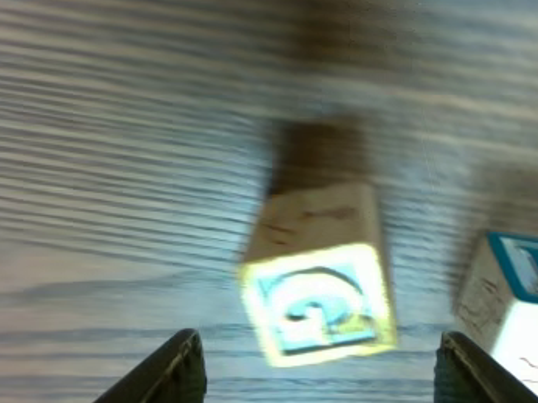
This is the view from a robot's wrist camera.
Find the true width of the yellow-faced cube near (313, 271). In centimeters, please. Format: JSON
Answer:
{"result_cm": 3.0}
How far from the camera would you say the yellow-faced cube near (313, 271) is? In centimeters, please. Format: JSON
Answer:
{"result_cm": 10.3}
